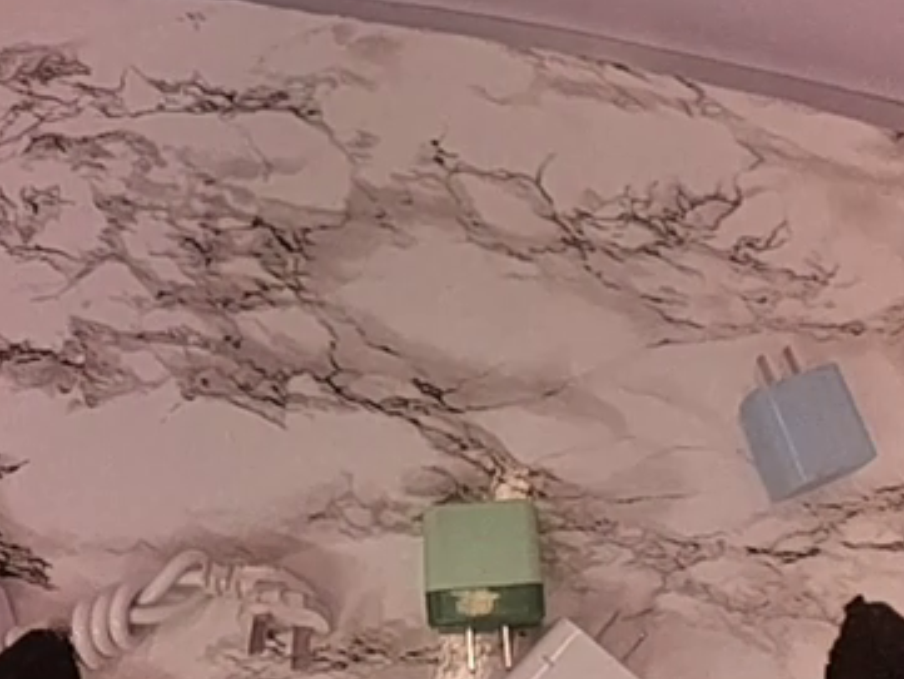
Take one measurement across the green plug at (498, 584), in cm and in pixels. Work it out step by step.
Actual size ≈ 4.0 cm
Opposite edges: (427, 589), (542, 581)
Apparent size = √((542 - 427)² + (589 - 581)²) = 115 px
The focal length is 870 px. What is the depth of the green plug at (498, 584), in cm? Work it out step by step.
Depth = focal length × actual size / apparent size = 870 × 4.0 / 115 = 30.3 cm
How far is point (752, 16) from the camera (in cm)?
41.4
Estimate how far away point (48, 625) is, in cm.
30.6
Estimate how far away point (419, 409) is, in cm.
34.6
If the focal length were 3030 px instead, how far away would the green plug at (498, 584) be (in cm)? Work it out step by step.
Depth = focal length × actual size / apparent size = 3030 × 4.0 / 115 = 105.4 cm
